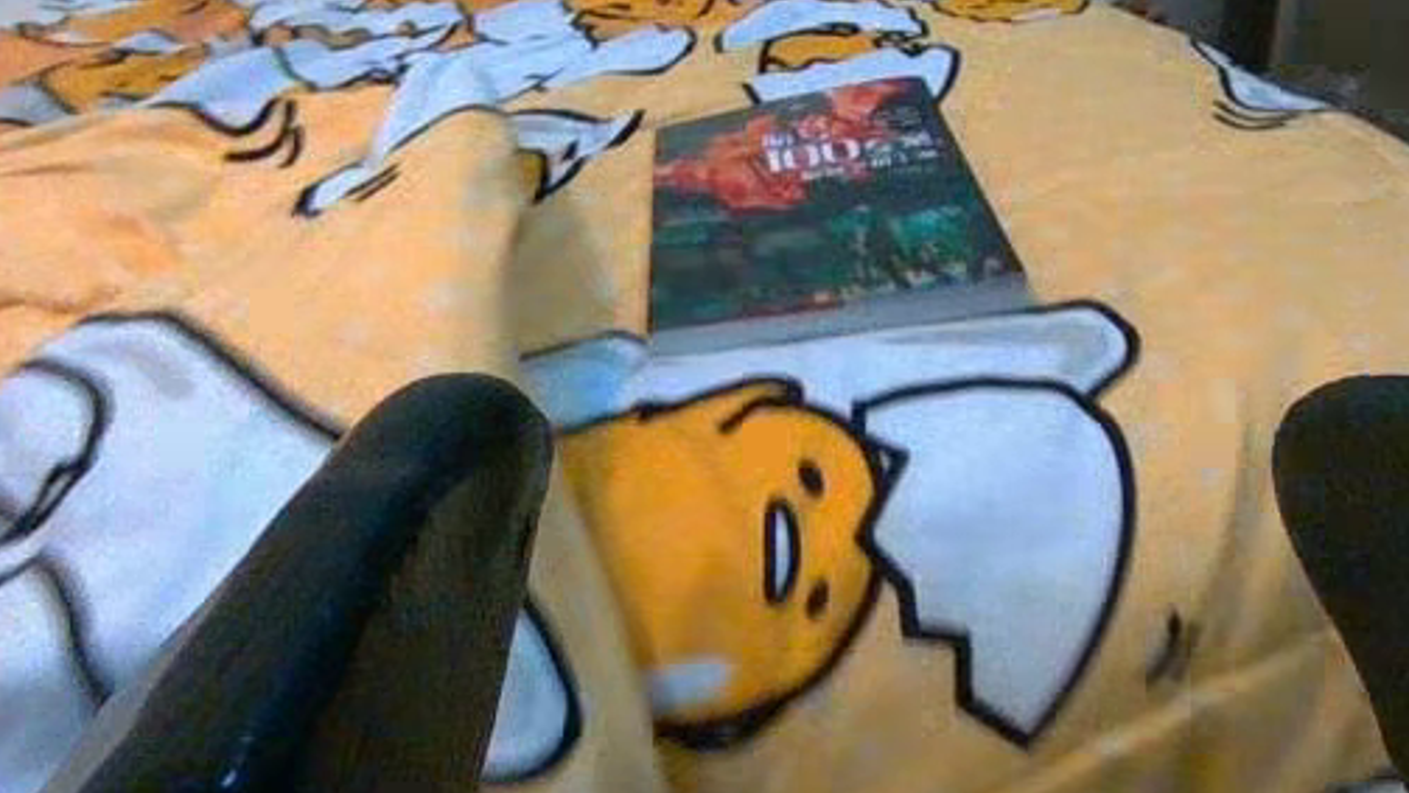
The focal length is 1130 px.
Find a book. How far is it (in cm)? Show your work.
Location: (816, 214)
Opposite edges: (655, 234), (982, 191)
Apparent span = sqrt((982 - 655)^2 + (234 - 191)^2) = 330 px
Actual span ≈ 13.9 cm
Depth = focal length * actual span / apparent span = 1130 * 13.9 / 330 = 47.6 cm
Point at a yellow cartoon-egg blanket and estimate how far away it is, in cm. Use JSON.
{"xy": [917, 620], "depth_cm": 33.9}
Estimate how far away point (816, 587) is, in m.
0.339
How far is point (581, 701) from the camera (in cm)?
28.6
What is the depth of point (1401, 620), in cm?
8.7
